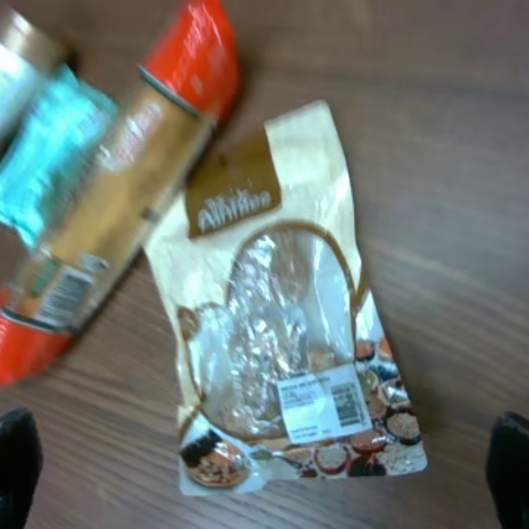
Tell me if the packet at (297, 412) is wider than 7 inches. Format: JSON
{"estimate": false}
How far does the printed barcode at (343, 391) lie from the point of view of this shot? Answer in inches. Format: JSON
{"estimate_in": 11.1}
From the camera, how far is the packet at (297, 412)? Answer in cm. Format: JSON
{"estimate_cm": 28.4}
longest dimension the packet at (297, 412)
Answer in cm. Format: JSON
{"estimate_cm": 21.8}
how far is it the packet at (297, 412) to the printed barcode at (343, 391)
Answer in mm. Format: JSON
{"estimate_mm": 30}
